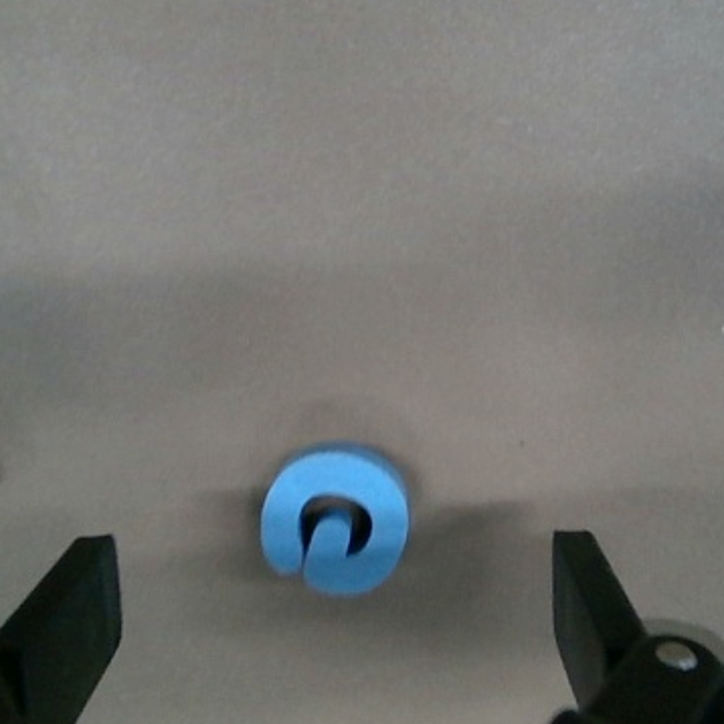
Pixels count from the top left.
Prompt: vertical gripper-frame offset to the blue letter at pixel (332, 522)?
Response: 0.5 centimeters up.

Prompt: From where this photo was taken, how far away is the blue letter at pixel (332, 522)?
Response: Somewhere near 16.6 centimeters.

